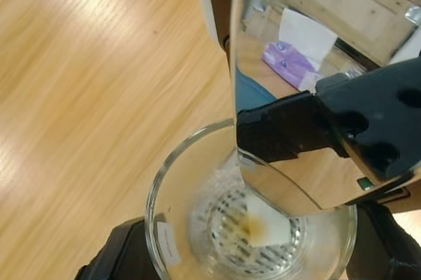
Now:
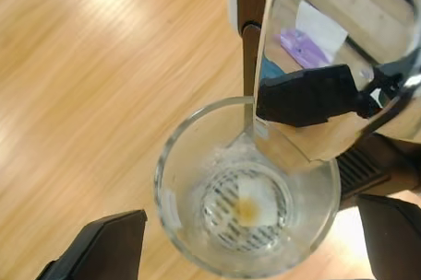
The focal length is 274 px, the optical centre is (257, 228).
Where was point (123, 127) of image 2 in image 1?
[117, 149]
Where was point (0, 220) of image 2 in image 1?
[5, 254]
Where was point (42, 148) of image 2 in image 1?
[38, 178]
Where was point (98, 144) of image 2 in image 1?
[94, 168]
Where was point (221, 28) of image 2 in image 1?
[209, 33]
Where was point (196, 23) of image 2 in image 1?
[183, 31]
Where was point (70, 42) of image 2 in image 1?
[57, 65]
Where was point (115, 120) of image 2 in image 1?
[109, 142]
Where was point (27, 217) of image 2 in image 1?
[30, 249]
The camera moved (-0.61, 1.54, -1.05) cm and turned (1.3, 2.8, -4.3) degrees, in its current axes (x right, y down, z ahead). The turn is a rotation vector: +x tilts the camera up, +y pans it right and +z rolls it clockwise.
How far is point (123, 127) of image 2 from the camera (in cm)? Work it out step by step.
Same point in image 1: (117, 149)
Lens distortion: small
With the camera's turn undone = (117, 149) rotated by (-1.3, -2.8, 4.3) degrees = (107, 143)
Shift in x = 107 - 123 = -16 px
Pixels from centre = 107 - 257 = -150 px
Depth = (focal length * move right - pixels from centre * move ahead) / shift = (274 * (-0.61) - (-150) * (-1.05)) / (-16) = (-167.14 - 157.5) / (-16) = -324.64 / (-16) = 20.3 cm
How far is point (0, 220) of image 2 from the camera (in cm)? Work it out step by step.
Same point in image 1: (5, 254)
Lens distortion: small
With the camera's turn undone = (5, 254) rotated by (-1.3, -2.8, 4.3) degrees = (-23, 241)
Shift in x = -23 - 0 = -23 px
Pixels from centre = -23 - 257 = -280 px
Depth = (focal length * move right - pixels from centre * move ahead) / shift = (274 * (-0.61) - (-280) * (-1.05)) / (-23) = (-167.14 - 294) / (-23) = -461.14 / (-23) = 20.0 cm
